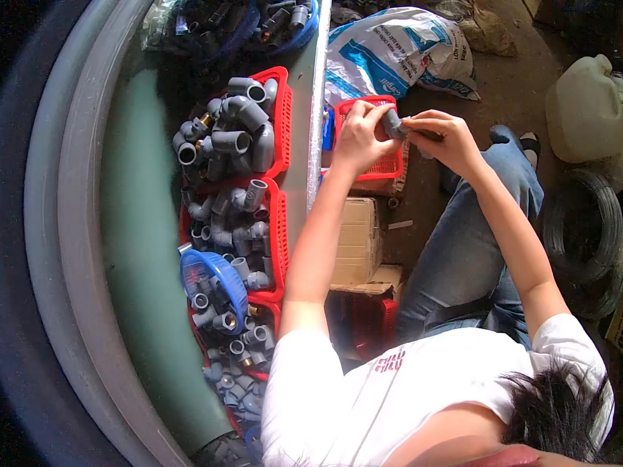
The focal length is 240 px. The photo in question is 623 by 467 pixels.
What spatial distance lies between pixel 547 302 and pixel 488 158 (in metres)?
0.252

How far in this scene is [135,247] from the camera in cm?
44.0

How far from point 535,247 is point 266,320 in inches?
19.36

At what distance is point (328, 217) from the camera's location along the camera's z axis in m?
0.363

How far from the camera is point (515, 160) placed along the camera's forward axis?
0.282 meters

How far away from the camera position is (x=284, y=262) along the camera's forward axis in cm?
42.3

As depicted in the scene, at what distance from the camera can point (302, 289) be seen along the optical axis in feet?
1.181

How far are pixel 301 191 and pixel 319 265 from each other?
13.9 cm

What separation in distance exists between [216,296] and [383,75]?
896 millimetres

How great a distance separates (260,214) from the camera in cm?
39.6

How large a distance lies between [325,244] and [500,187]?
28.4 centimetres

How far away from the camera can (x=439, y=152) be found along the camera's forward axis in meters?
0.300

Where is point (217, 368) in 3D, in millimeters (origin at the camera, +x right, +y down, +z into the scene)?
(-235, 318, 476)

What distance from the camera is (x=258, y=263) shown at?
430 millimetres

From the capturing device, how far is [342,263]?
0.732 metres

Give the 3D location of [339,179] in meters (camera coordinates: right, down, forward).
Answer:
(0.042, -0.083, 0.357)

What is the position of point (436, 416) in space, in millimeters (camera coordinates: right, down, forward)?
(107, 166, 147)
